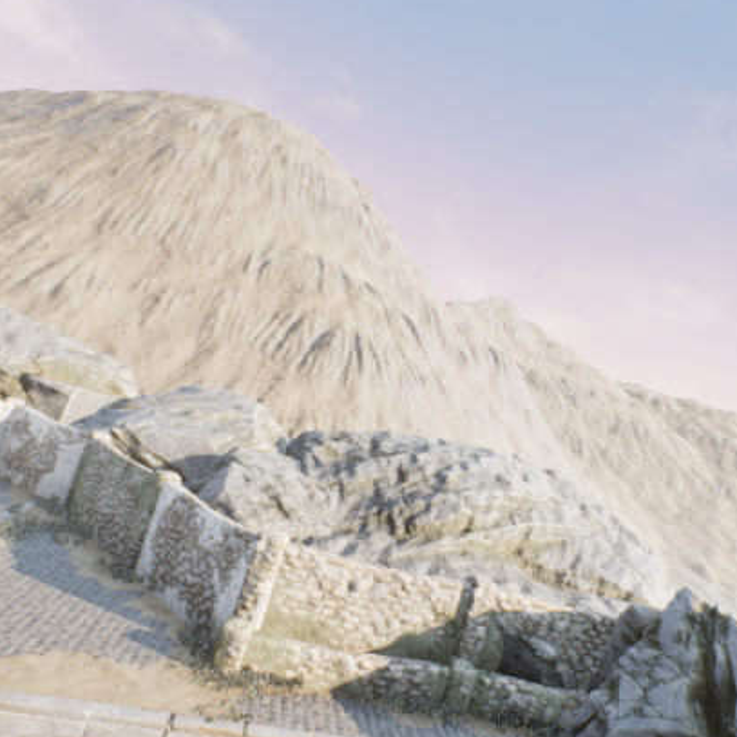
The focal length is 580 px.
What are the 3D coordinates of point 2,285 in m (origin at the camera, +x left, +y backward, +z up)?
(28.92, -51.12, 6.67)

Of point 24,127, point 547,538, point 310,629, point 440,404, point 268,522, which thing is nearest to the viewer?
point 310,629

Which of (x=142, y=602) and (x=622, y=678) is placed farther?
(x=142, y=602)

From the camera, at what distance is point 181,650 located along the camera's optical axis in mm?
15180

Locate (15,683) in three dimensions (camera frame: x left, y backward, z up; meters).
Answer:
(6.77, -12.40, -6.17)

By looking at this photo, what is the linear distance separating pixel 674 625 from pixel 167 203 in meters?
67.6

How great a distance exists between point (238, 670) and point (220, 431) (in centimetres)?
1329

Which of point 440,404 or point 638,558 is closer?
point 638,558

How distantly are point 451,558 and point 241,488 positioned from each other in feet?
25.9

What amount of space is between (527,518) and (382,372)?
35828 mm

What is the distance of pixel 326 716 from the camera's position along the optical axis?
1358 cm

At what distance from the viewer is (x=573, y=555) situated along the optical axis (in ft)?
74.6

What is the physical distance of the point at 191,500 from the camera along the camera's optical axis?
721 inches

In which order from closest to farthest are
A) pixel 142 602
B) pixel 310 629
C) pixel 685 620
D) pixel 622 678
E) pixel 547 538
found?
pixel 622 678 < pixel 685 620 < pixel 310 629 < pixel 142 602 < pixel 547 538

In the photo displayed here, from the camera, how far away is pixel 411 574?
52.6 ft

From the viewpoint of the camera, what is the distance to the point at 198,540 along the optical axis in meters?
17.4

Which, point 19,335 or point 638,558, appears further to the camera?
point 19,335

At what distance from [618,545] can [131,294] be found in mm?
47679

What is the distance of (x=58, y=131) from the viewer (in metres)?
78.4

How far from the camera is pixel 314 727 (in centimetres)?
1303

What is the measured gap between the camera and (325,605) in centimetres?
1565

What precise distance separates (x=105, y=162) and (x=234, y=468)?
2438 inches

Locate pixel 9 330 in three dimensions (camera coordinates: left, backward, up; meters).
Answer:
(17.73, -31.94, 1.89)
